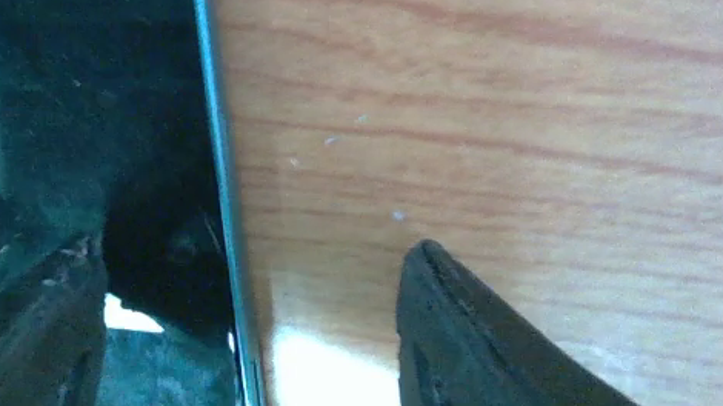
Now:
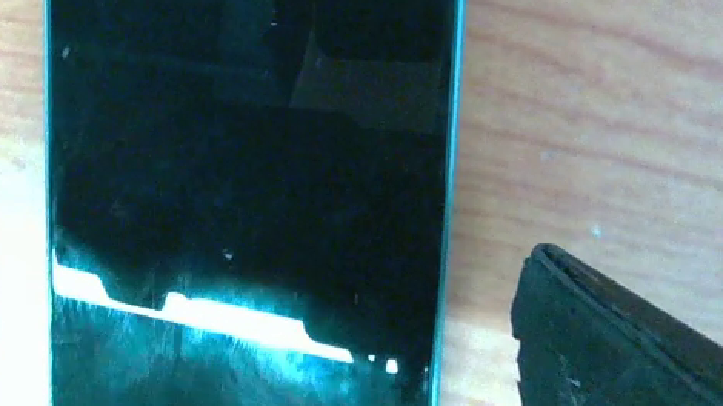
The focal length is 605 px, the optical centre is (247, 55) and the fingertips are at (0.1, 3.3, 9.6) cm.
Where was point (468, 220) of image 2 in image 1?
[266, 219]
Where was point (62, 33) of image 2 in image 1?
out of view
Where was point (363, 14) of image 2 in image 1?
[105, 24]
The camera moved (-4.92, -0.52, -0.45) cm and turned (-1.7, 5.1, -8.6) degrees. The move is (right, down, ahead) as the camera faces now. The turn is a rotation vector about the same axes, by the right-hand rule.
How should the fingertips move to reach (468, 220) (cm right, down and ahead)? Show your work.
Same point in image 1: (266, 219)
Lens distortion: small
Without the rotation = (266, 219) rotated by (1.7, -5.1, 8.6) degrees = (189, 197)
Shift in x = 189 - 468 = -279 px
Pixels from centre = 189 - 247 = -58 px
Depth = (focal length * move right - pixels from centre * move ahead) / shift = (605 * (-4.92) - (-58) * (-0.45)) / (-279) = (-2976.6 - 26.1) / (-279) = -3002.7 / (-279) = 10.8 cm
Right of the camera = (x - centre x) * depth / focal length = (468 - 247) * 10.8 / 605 = 3.9 cm
Down from the camera = (y - centre y) * depth / focal length = (220 - 55) * 10.8 / 605 = 2.9 cm
From the fingertips = (right, down, depth) - fingertips = (3.9, 2.9, 10.8) - (0.1, 3.3, 9.6) = (3.8, -0.4, 1.2) cm
Is that point where the fingertips would close? maybe
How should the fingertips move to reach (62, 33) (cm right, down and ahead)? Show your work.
Same point in image 1: out of view, so can't triangulate
Depth ~ 10.8 cm
Right of the camera = (x - centre x) * depth / focal length = (62 - 247) * 10.8 / 605 = -3.3 cm
Down from the camera = (y - centre y) * depth / focal length = (33 - 55) * 10.8 / 605 = -0.4 cm
From the fingertips = (right, down, depth) - fingertips = (-3.3, -0.4, 10.8) - (0.1, 3.3, 9.6) = (-3.4, -3.7, 1.2) cm
Is that point where the fingertips would close? no
